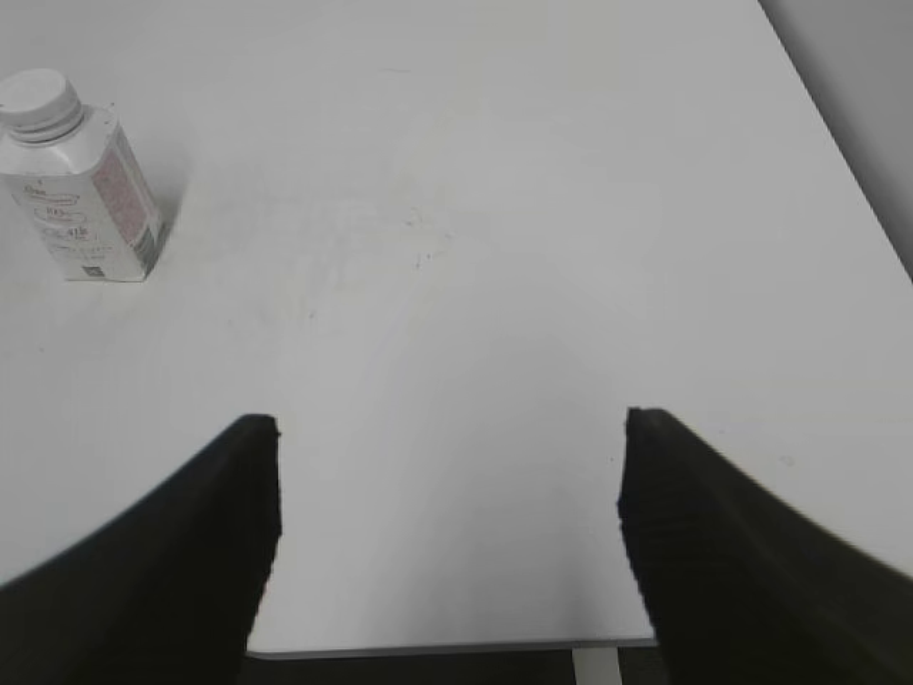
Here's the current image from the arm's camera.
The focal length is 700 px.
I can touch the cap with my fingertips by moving 20.5 centimeters to the left, 2.4 centimeters up and 27.7 centimeters forward.
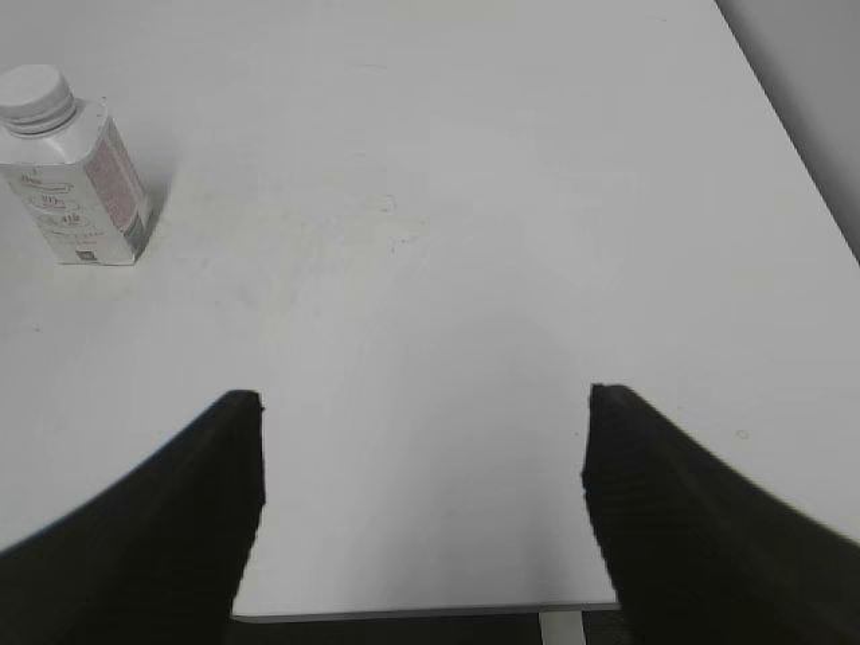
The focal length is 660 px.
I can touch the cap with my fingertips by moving 20.3 centimeters to the left, 2.2 centimeters up and 27.3 centimeters forward.
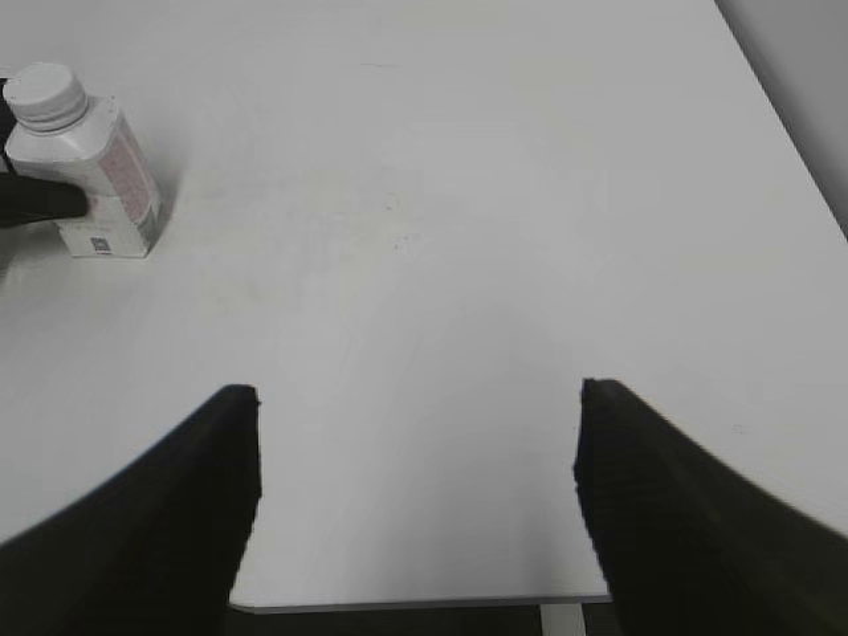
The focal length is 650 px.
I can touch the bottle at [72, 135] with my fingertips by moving 19.4 centimeters to the left, 0.0 centimeters up and 28.5 centimeters forward.
